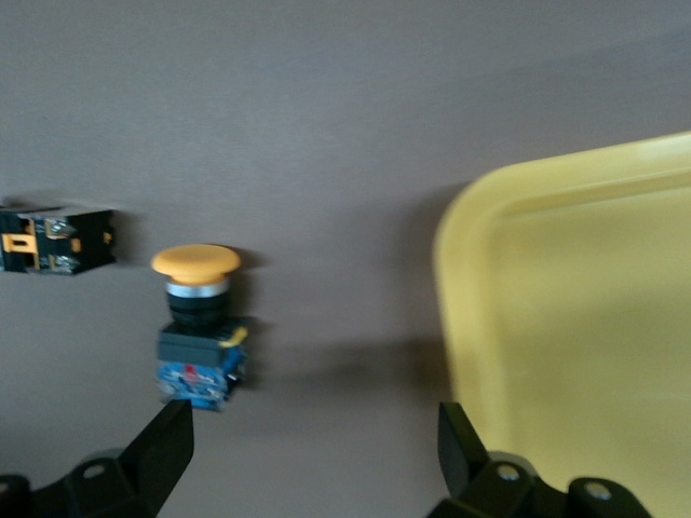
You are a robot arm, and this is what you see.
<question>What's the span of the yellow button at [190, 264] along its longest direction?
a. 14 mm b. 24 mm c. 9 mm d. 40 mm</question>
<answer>d. 40 mm</answer>
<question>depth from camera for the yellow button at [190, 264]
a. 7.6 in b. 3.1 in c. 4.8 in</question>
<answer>a. 7.6 in</answer>
